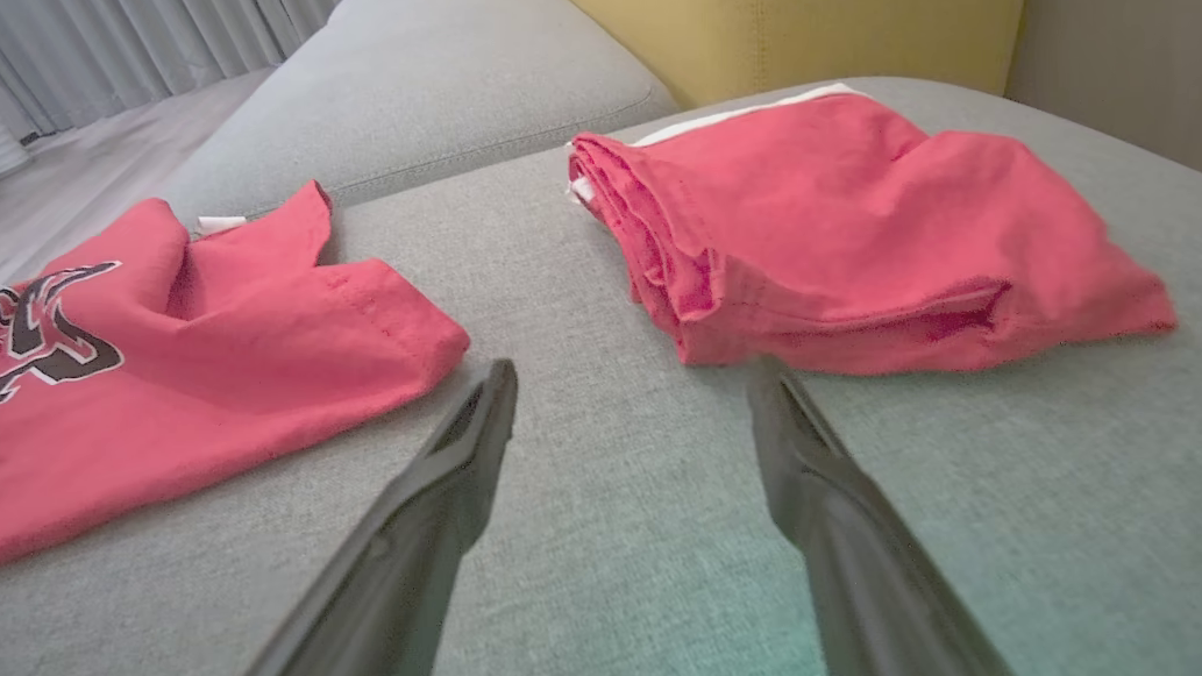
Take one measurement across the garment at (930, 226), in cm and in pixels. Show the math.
Physical size: about 15.2 cm
Edges: (618, 240), (1100, 219)
Apparent size = sqrt((1100 - 618)^2 + (240 - 219)^2) = 482 px
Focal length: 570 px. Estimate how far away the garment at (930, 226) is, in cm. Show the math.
Depth = focal length * physical size / apparent size = 570 * 15.2 / 482 = 18.0 cm
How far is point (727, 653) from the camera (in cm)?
12.6
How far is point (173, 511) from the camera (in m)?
0.173
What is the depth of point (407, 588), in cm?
6.6
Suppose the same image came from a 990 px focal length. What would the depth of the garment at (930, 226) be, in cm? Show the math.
Depth = focal length * physical size / apparent size = 990 * 15.2 / 482 = 31.2 cm
